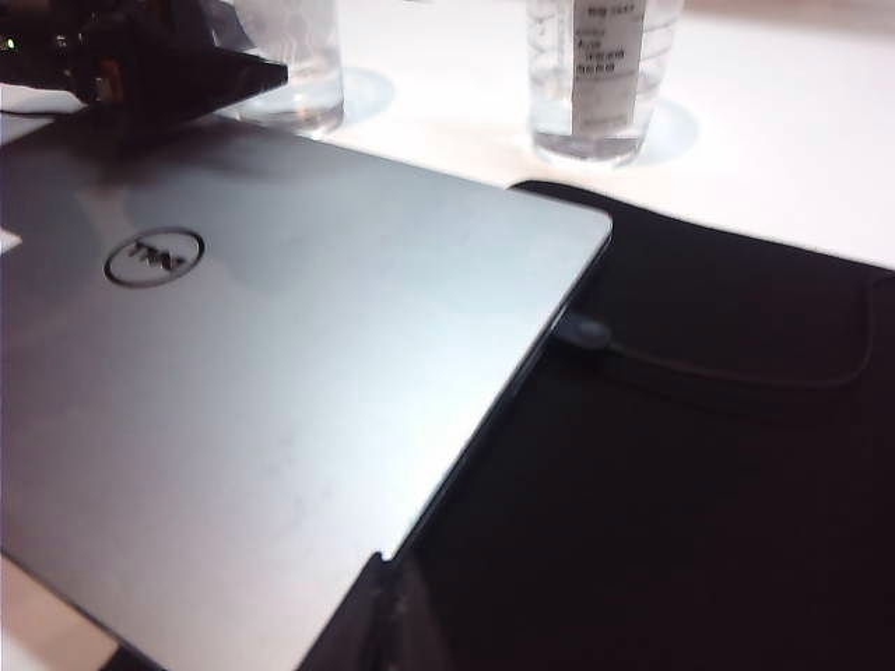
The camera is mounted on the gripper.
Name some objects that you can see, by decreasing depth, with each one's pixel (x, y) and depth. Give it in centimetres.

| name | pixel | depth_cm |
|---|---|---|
| clear plastic cup | [302, 35] | 35.5 |
| clear plastic cup | [583, 105] | 32.6 |
| black cable | [579, 332] | 23.7 |
| silver laptop | [241, 364] | 22.3 |
| black desk mat | [621, 513] | 19.5 |

